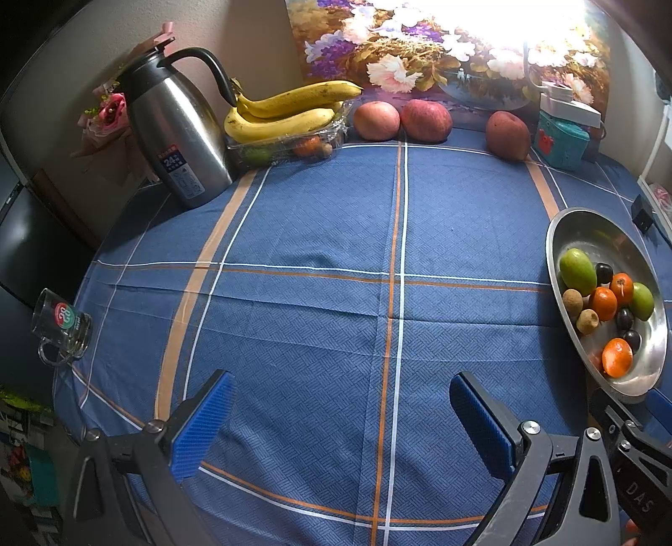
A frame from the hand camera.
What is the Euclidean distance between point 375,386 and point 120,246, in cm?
It's about 52.3 cm.
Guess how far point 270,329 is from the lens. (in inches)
Looks like 9.1 in.
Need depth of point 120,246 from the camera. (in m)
Maybe 0.367 m.
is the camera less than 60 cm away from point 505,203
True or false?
true
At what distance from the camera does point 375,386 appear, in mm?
The camera is 193 mm from point 375,386.
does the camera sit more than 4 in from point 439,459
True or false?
true
